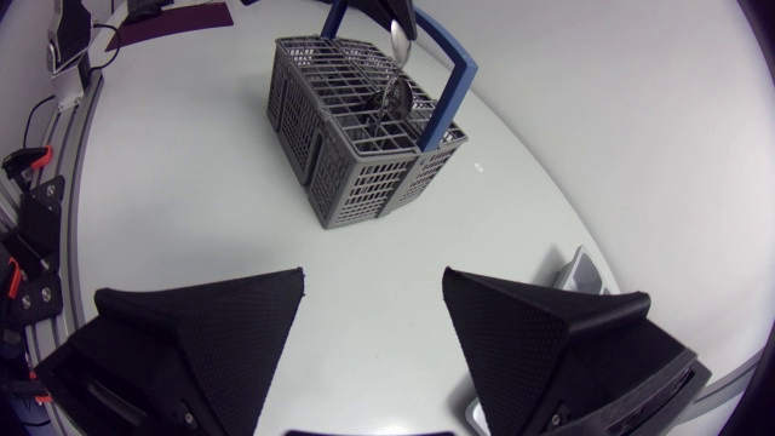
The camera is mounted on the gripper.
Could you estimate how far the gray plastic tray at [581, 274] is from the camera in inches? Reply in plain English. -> The range from the camera to the gray plastic tray at [581, 274] is 15.2 inches.
